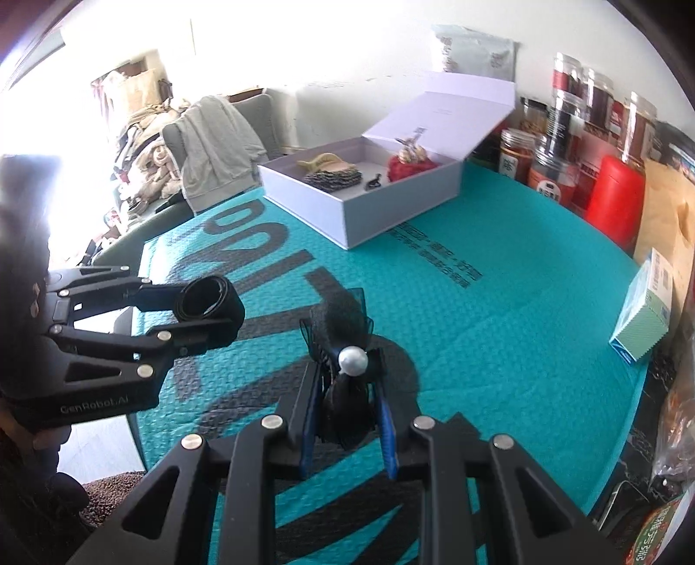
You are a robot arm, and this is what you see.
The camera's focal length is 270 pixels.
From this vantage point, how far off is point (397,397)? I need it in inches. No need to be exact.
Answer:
roughly 3 in
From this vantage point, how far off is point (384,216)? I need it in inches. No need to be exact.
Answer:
roughly 11 in
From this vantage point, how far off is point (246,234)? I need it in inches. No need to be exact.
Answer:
roughly 13 in
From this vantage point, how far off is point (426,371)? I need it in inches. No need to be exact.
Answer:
roughly 7 in
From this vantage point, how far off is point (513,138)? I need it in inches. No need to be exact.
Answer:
roughly 12 in
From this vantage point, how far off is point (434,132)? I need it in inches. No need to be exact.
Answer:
roughly 15 in
